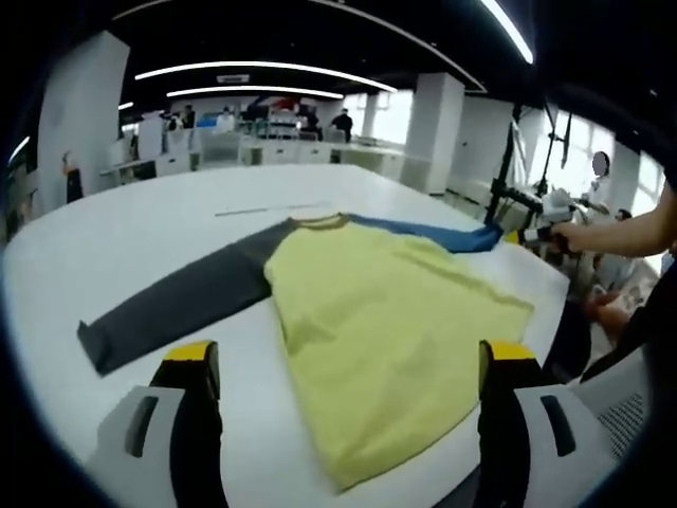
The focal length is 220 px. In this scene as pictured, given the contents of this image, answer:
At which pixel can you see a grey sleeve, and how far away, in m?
[175, 302], 0.214 m

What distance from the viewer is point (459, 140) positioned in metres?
3.98

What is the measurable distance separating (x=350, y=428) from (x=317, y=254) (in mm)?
251

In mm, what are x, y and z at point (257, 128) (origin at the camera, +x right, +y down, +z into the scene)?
(-2275, -3078, 4756)

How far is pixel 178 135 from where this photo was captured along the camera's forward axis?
152.4cm

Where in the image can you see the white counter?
(138, 228)

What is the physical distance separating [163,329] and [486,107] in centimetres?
523.6

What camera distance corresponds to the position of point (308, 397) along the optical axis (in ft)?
0.51

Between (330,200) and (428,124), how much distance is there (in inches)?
156.05

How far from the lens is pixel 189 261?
288 millimetres

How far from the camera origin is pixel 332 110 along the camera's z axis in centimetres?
564.5

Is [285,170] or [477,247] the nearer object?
[477,247]

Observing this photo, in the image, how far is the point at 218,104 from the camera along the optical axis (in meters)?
4.37

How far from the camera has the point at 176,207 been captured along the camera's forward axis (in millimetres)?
463

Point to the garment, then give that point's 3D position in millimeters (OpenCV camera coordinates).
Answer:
(390, 318), at (50, 78, 249)

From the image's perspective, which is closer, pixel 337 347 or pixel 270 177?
pixel 337 347

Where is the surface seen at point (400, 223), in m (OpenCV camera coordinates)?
(0.121, -0.061, 0.502)

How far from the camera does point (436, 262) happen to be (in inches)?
14.26

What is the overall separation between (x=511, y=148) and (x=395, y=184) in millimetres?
519

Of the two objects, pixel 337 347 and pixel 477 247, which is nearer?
pixel 337 347
